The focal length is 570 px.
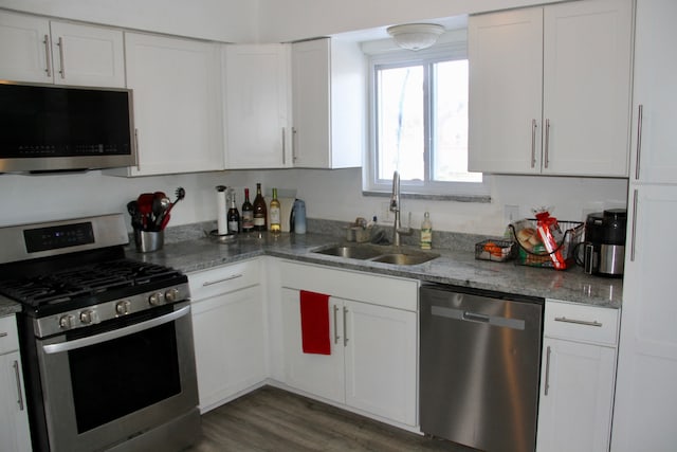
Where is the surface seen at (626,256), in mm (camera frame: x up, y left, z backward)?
(-121, -1141, -2236)

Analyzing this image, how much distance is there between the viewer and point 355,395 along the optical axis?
3.11 m

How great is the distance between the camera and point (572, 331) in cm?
237

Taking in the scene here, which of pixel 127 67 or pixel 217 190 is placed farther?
pixel 217 190

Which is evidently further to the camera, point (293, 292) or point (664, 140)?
point (293, 292)

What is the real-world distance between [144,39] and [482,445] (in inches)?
106

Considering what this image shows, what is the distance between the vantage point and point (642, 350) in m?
2.23

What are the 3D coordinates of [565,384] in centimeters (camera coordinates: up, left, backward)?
(-68, -97, -241)

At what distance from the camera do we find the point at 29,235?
2.83 meters

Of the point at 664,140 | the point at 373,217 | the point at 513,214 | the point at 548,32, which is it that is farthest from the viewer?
the point at 373,217

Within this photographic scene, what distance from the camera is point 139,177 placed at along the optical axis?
325cm

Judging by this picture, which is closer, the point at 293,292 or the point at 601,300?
the point at 601,300

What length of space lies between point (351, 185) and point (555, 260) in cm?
147

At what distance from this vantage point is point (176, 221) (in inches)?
144

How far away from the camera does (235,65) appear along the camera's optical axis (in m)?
3.44

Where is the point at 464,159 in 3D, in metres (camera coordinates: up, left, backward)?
(0.39, -0.74, -3.31)

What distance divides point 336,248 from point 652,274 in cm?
181

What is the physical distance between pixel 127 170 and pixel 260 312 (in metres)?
1.12

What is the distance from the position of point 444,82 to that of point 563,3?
35.8 inches

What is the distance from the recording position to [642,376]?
2.25 m

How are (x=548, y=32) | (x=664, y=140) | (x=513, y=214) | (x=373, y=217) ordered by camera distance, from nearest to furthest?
(x=664, y=140) < (x=548, y=32) < (x=513, y=214) < (x=373, y=217)

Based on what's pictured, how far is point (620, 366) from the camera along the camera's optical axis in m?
2.28

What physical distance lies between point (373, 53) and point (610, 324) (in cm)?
213
